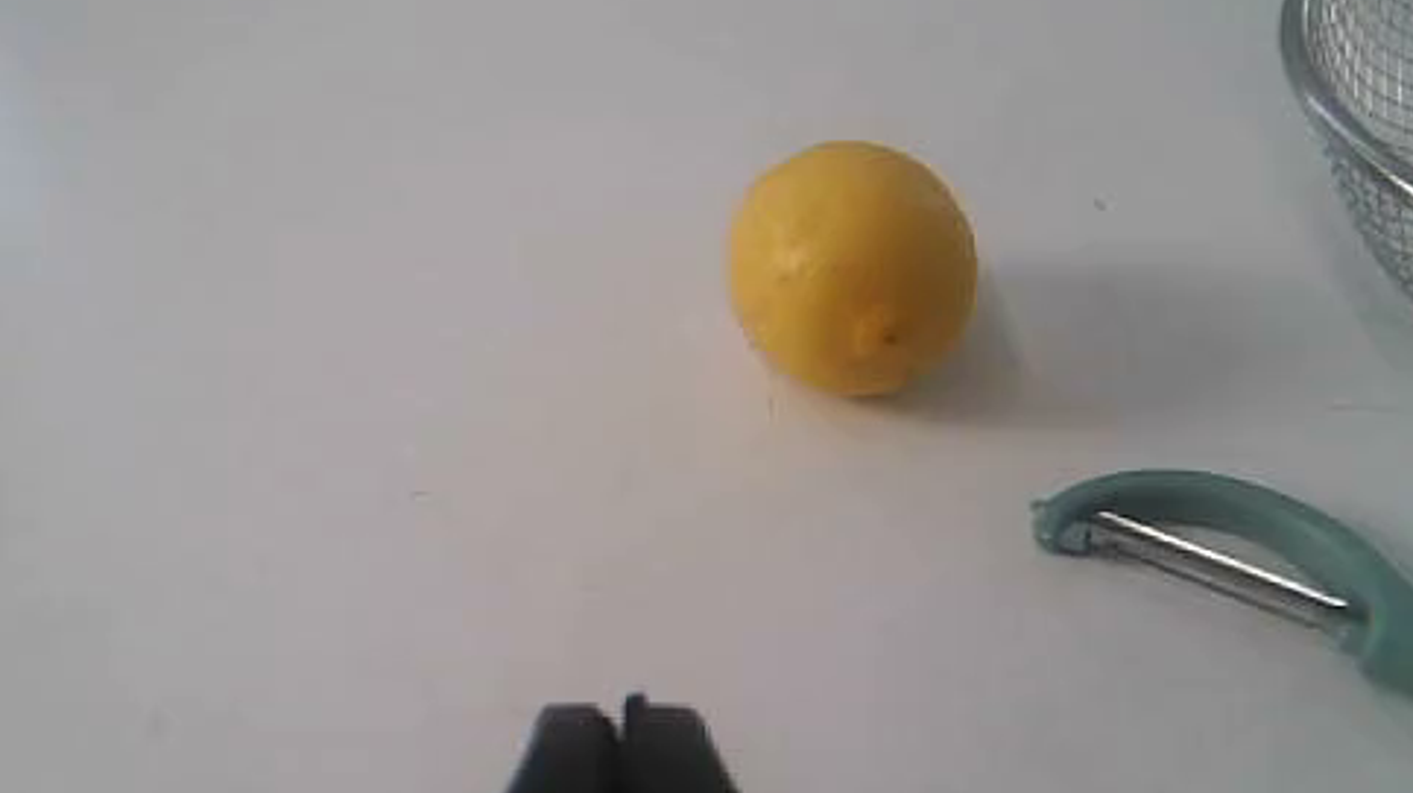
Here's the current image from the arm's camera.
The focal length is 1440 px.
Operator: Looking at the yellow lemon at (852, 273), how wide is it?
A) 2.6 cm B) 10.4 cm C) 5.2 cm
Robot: C) 5.2 cm
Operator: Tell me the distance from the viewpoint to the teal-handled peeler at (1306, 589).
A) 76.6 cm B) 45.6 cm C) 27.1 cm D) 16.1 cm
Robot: C) 27.1 cm
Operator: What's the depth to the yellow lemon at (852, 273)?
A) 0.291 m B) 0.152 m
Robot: A) 0.291 m
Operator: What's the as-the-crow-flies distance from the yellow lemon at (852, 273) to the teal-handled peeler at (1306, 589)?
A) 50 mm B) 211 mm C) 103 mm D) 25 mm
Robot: C) 103 mm
